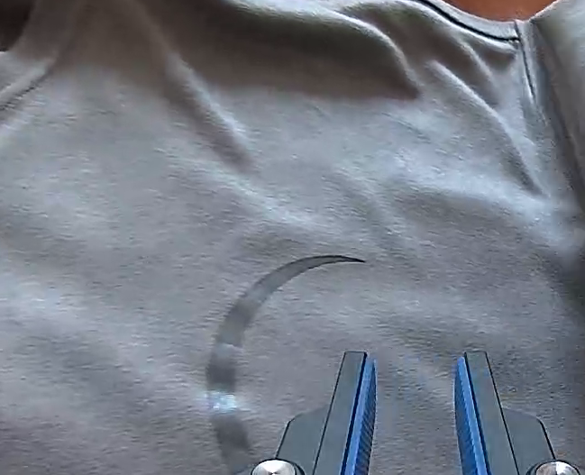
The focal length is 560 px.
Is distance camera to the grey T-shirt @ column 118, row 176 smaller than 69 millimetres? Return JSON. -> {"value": false}
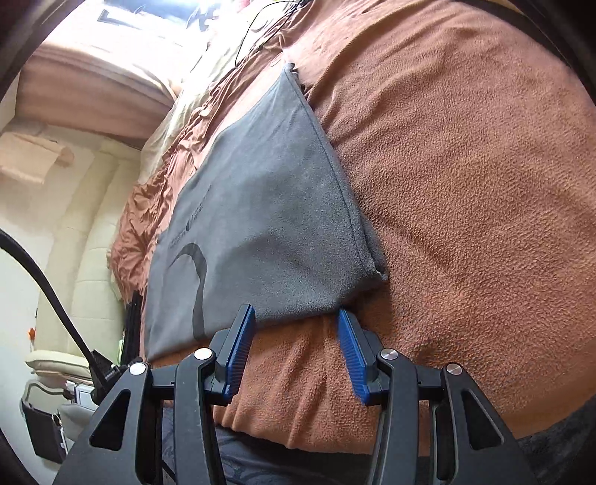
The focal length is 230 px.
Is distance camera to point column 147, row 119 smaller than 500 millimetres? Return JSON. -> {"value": false}
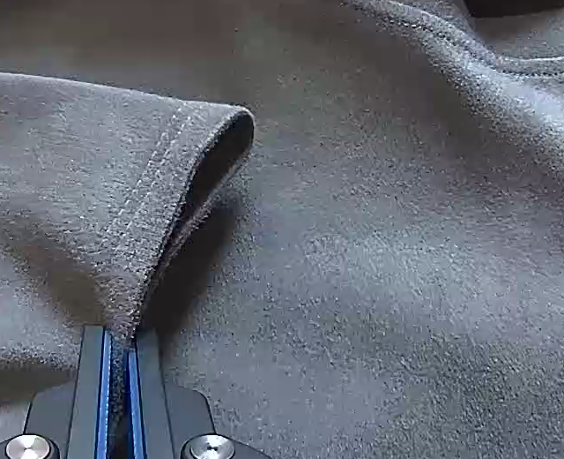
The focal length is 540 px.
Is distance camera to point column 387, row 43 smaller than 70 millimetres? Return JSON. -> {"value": false}
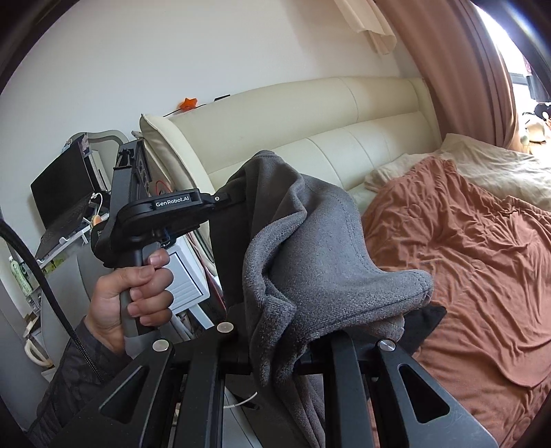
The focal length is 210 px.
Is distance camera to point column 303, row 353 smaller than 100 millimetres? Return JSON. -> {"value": true}
